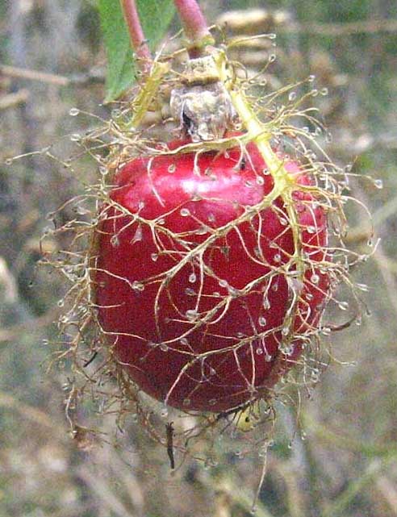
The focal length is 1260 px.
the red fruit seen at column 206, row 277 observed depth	5.0 in.
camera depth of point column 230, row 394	5.3 in.
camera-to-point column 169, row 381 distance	5.2 in.
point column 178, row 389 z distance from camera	5.2 in.
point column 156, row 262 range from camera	5.0 in.
